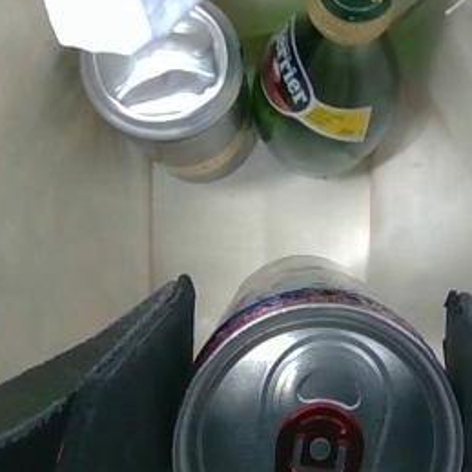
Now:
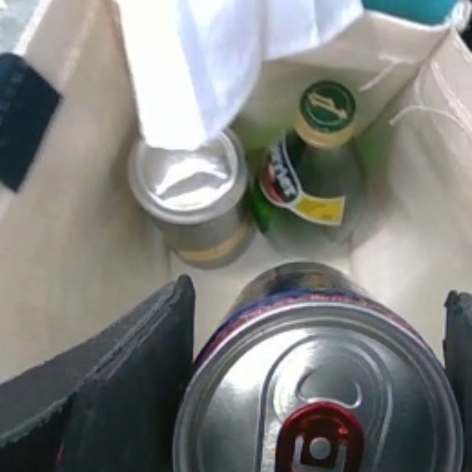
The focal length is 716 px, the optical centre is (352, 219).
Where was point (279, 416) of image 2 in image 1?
moved
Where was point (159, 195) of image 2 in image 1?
[120, 100]
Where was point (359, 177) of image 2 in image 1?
[390, 78]
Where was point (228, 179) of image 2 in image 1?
[216, 80]
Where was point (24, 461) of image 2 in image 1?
on the gripper
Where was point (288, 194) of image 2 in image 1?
[297, 100]
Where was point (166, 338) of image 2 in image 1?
on the gripper
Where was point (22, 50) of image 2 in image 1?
out of view
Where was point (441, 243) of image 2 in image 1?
out of view
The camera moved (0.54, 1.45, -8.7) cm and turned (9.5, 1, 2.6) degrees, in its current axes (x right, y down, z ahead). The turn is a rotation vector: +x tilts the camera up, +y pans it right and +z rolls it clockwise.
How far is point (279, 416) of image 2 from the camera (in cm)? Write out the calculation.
Match in image 1: it moved, so can't triangulate
Estimated depth ~ 12.2 cm
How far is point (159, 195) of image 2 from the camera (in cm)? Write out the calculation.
Match in image 1: (120, 100)
Lens distortion: small
Corrected for the turn = (120, 100) rotated by (-9.5, -1, -2.6) degrees = (107, 230)
Disparity in x = 107 - 159 = -52 px
Pixels from centre = 107 - 352 = -245 px
Depth = (focal length * move right - pixels from centre * move ahead) / disparity = (716 * 0.54 - (-245) * (-8.7)) / (-52) = (386.64 - 2131.5) / (-52) = -1744.86 / (-52) = 33.6 cm
